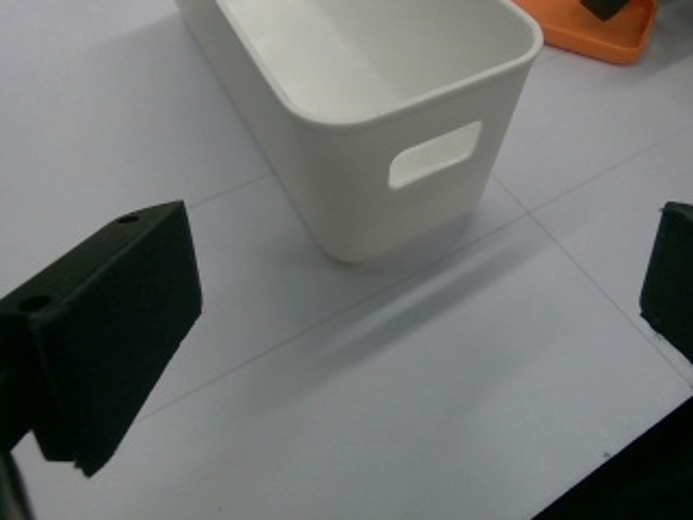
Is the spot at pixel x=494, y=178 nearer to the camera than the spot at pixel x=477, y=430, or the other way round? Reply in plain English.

That's the spot at pixel x=477, y=430.

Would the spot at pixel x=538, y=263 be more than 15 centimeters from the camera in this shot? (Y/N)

Y

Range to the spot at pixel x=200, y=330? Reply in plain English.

The camera is 21.2 centimeters from the spot at pixel x=200, y=330.

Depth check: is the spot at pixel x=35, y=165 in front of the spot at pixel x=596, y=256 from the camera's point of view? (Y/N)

N

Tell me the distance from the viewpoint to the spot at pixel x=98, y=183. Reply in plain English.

Close to 26.2 centimeters.

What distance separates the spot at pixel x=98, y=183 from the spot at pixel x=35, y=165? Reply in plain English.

roughly 4.0 centimeters

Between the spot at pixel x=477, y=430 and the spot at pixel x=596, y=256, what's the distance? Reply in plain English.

Around 10.5 centimeters.

